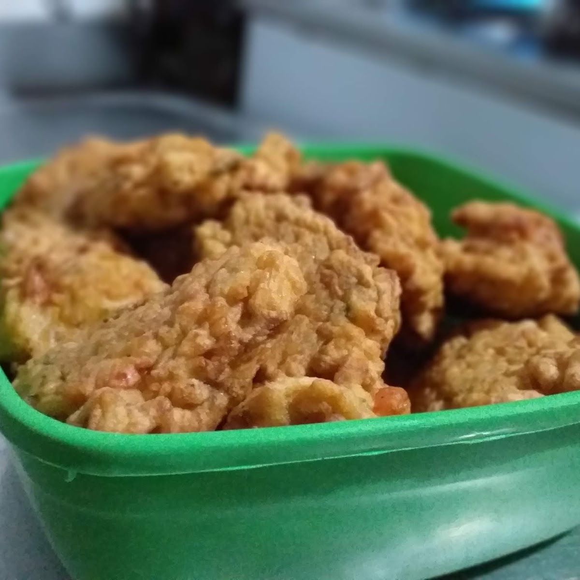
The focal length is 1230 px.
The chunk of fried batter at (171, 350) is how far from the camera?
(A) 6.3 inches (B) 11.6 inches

B

